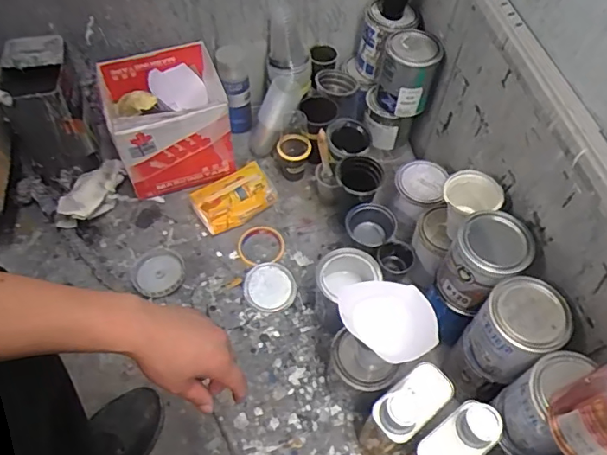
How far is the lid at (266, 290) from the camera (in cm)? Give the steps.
Edges: (243, 287), (297, 287)
Real span: about 10.3 cm
Apparent span = 297 - 243 = 54 px
Focal length: about 520 px
Distance from the camera = focal length * real span / apparent span = 520 * 10.3 / 54 = 99.2 cm
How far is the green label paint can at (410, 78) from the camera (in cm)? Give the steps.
Edges: (425, 31), (394, 115)
Real span: about 17.9 cm
Apparent span = sqrt((425 - 394)^2 + (115 - 31)^2) = 90 px
Distance from the camera = focal length * real span / apparent span = 520 * 17.9 / 90 = 103.4 cm
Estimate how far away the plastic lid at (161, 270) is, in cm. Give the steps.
Edges: (130, 273), (184, 273)
Real span: about 10.3 cm
Apparent span = 184 - 130 = 54 px
Distance from the camera = focal length * real span / apparent span = 520 * 10.3 / 54 = 99.2 cm
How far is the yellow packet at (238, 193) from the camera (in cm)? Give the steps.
Edges: (198, 217), (270, 181)
Real span: about 16.6 cm
Apparent span = sqrt((270 - 198)^2 + (217 - 181)^2) = 80 px
Distance from the camera = focal length * real span / apparent span = 520 * 16.6 / 80 = 107.9 cm
